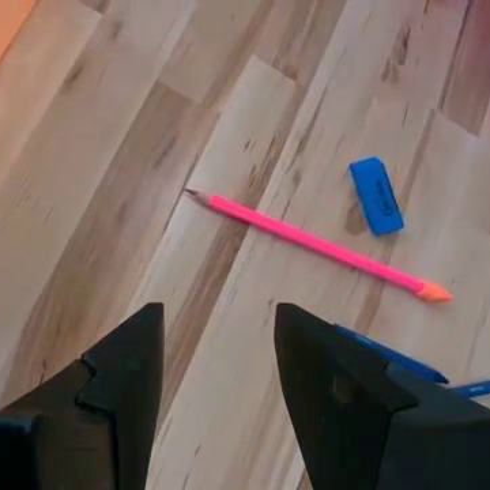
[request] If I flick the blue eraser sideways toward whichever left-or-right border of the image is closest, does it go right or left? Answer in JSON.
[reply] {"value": "right"}
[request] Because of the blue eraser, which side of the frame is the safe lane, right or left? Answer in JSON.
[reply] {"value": "left"}
